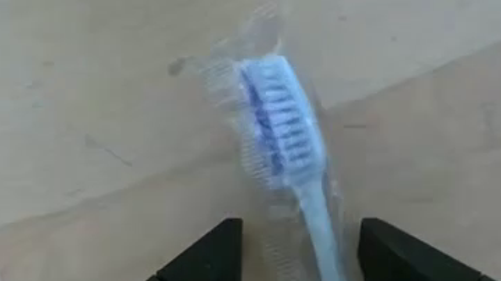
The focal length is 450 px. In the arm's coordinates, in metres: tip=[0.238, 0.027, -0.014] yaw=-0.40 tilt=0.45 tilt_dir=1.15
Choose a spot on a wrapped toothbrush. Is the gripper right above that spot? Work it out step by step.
Wrapped toothbrush: pixel (295, 178)
Going straight down, the gripper lands at: (300, 233)
Error right in the image ~ -0.002 m
Error up in the image ~ 0.012 m
Image right, in the arm's axes = (cos(yaw), sin(yaw)) = (cos(-0.40), sin(-0.40)) = (0.921, -0.389)
Image up, in the arm's axes = (-sin(yaw), cos(yaw)) = (0.389, 0.921)
Move = error right * image right + error up * image up = -0.002 * (0.921, -0.389) + 0.012 * (0.389, 0.921) = (0.003, 0.012) m
Goal = tip + move = (0.238, 0.027) + (0.003, 0.012) = (0.241, 0.039) m
Length of the move = sqrt(0.003**2 + 0.012**2) = 0.012 m
Lined up (within 0.02 m)? 0.012 < 0.02, so yes
